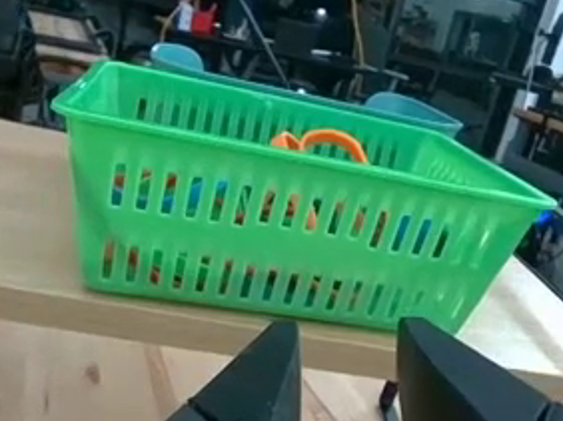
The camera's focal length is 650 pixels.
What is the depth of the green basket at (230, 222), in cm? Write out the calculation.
Real size ≈ 13.6 cm
Opposite edges: (73, 170), (516, 244)
Size in pixels = √((516 - 73)² + (244 - 170)²) = 449 px
Depth = focal length · real size / size in pixels = 650 · 13.6 / 449 = 19.7 cm
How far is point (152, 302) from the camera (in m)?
0.206
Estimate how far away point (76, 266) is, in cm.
22.1
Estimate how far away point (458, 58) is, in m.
4.836
